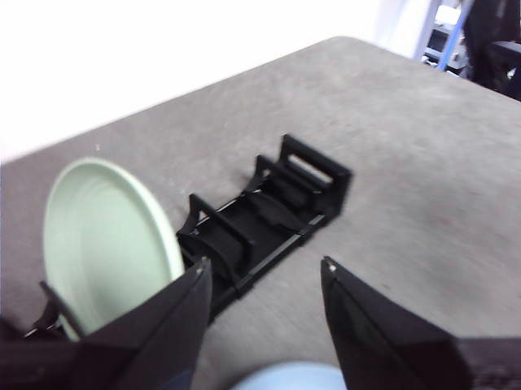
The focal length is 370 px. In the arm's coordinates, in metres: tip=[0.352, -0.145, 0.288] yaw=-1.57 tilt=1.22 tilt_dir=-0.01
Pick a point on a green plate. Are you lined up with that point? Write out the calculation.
Green plate: pixel (112, 253)
Where the gripper would land, going straight down: below the picture
Gap right in the picture ≈ -0.140 m
Gap up in the picture ≈ 0.142 m
Picture right, in the arm's axes = (cos(yaw), sin(yaw)) = (cos(-1.57), sin(-1.57)) = (0.001, -1.000)
Picture up, in the arm's axes = (-sin(yaw), cos(yaw)) = (1.000, 0.001)
Move = gap right × picture right + gap up × picture up = -0.140 × (0.001, -1.000) + 0.142 × (1.000, 0.001) = (0.142, 0.140) m
Target = tip + move = (0.352, -0.145) + (0.142, 0.140) = (0.494, -0.005) m
Length of the move = √(0.142² + 0.140²) = 0.199 m
Lined up (within 0.02 m)? 0.199 ≥ 0.02, so no
